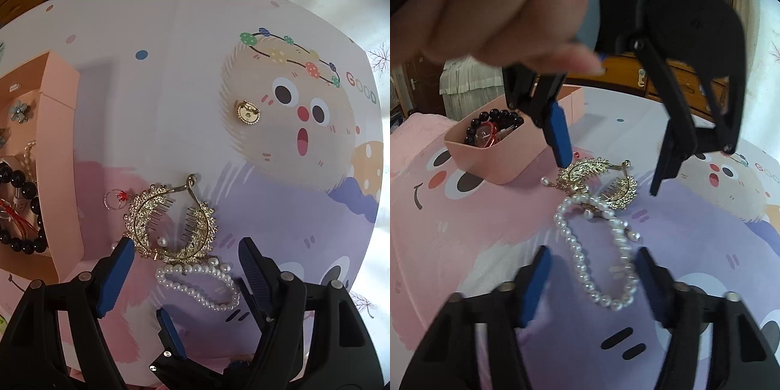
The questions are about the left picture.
In the depth comparison of the spot at column 276, row 274 and the round gold brooch seen at column 248, row 112, the closer one is the spot at column 276, row 274.
In the depth comparison of the spot at column 243, row 298 and the red charm seen at column 115, row 199, the closer one is the red charm seen at column 115, row 199.
In the depth comparison of the spot at column 263, row 277 and the gold hair comb clip seen at column 172, row 223, the closer one is the spot at column 263, row 277.
Along the camera's viewing axis, the spot at column 85, row 253 is 14.6 cm out.
The camera sees the spot at column 287, row 137 at a depth of 14.4 cm.
